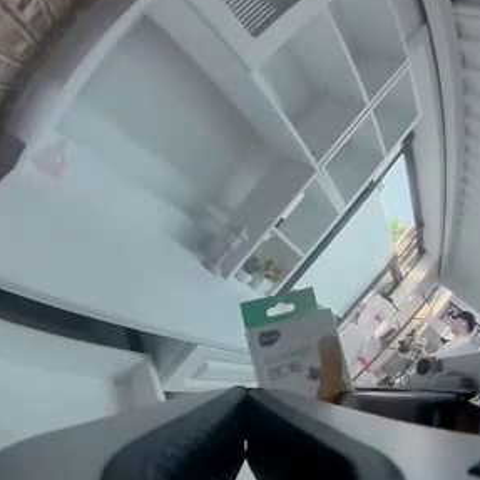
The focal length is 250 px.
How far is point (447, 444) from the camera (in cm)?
4.6
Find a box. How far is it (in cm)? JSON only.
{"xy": [291, 340], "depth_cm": 18.6}
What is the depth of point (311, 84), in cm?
86.6
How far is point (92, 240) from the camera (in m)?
0.449
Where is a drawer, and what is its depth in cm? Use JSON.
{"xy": [35, 378], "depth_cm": 33.7}
